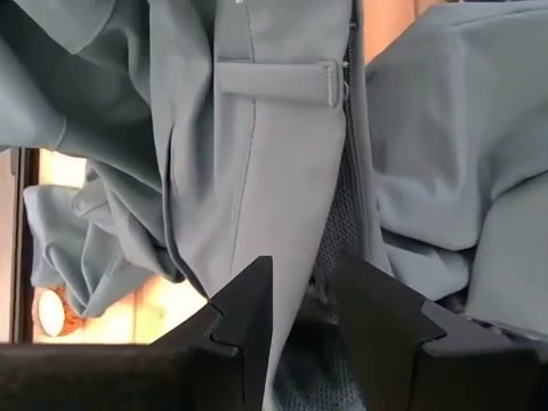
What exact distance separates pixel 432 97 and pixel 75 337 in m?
0.49

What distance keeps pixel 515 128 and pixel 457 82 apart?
0.04 metres

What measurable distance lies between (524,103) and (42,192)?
1.734ft

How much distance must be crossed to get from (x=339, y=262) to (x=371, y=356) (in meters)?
0.03

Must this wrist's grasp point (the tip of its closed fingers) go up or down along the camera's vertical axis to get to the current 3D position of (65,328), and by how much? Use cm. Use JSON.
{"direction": "down", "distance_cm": 13.8}

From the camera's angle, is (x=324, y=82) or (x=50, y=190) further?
(x=50, y=190)

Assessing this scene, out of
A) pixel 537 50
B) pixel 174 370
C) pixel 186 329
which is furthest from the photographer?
pixel 537 50

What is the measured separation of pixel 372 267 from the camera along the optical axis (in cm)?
9.7

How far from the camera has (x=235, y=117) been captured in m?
0.16

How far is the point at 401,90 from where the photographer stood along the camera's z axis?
0.23 meters

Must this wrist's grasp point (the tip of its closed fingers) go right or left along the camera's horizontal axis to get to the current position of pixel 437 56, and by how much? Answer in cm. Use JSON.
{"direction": "right", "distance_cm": 8.8}

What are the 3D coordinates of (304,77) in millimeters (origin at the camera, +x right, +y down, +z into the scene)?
(11, -47, 136)

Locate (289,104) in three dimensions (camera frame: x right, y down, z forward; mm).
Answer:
(6, -39, 142)

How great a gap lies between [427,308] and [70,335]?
1.695 ft

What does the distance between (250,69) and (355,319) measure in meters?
0.10

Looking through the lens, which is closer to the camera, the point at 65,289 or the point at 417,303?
the point at 417,303

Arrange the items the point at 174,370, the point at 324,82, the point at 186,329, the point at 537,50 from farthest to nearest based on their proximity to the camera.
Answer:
the point at 537,50, the point at 324,82, the point at 186,329, the point at 174,370

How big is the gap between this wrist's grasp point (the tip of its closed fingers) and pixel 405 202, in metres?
0.13

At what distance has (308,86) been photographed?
13.6cm

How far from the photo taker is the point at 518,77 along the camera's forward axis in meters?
0.21

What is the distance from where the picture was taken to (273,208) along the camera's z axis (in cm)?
15.0

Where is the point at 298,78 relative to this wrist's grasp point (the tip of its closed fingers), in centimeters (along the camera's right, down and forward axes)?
(0.1, -6.7, 2.8)

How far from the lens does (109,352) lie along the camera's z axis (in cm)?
3.4

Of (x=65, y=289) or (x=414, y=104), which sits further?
(x=65, y=289)

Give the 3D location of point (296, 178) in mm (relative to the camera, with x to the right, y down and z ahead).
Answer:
(9, -10, 144)

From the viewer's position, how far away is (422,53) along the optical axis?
0.735 ft

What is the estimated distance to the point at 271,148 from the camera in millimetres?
148
